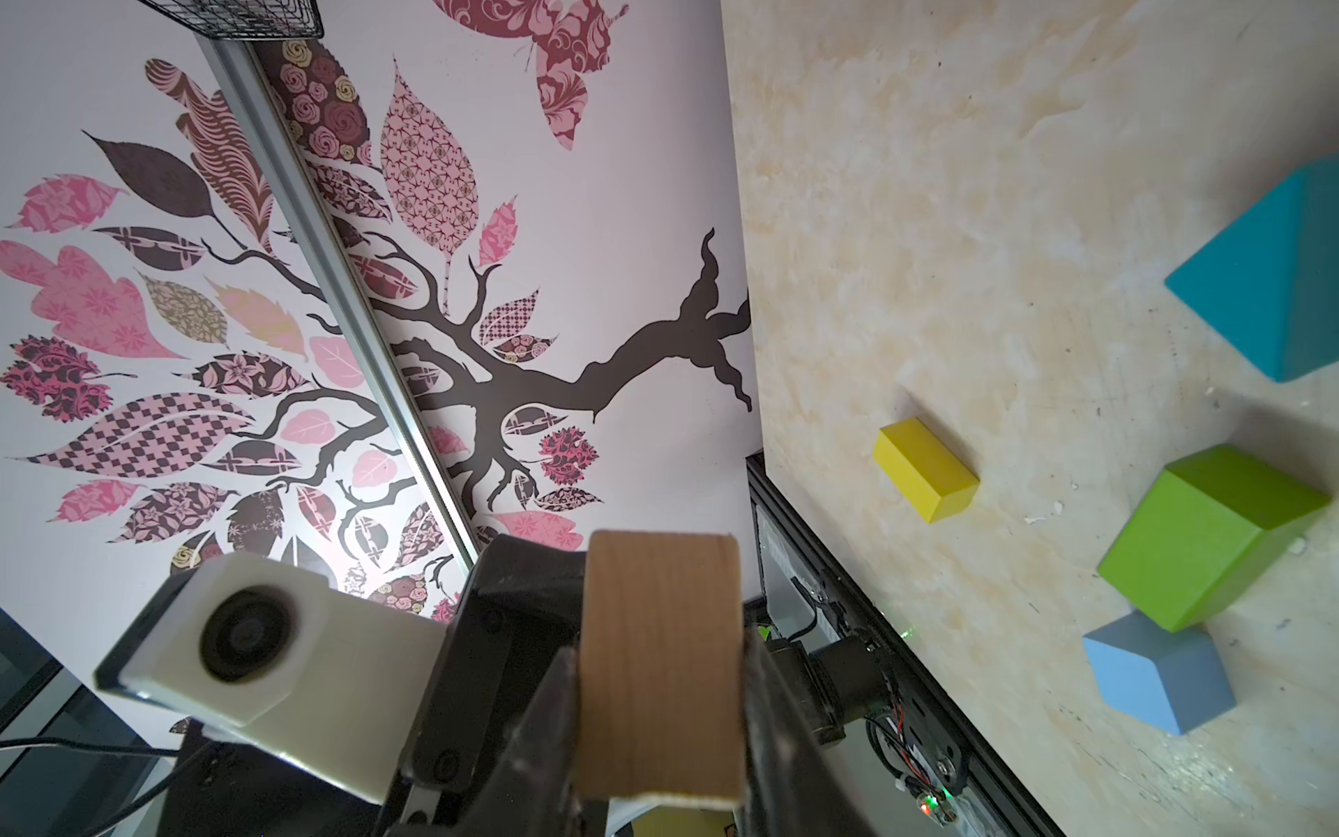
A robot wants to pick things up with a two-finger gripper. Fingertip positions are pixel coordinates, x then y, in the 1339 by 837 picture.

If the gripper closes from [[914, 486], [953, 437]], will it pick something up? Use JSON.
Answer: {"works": true}

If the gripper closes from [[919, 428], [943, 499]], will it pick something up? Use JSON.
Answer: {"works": false, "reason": "too_narrow"}

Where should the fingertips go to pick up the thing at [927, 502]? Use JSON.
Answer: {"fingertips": [[894, 410], [981, 518]]}

